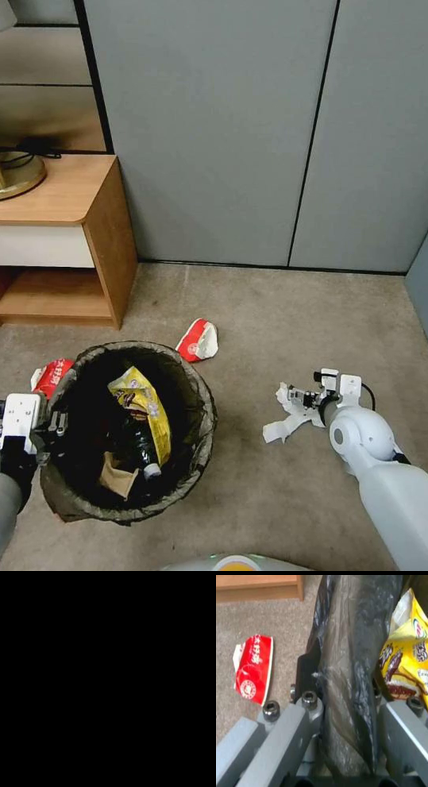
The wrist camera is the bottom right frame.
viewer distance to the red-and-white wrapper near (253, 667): 53.0 centimetres
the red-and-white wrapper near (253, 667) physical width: 9.9 centimetres
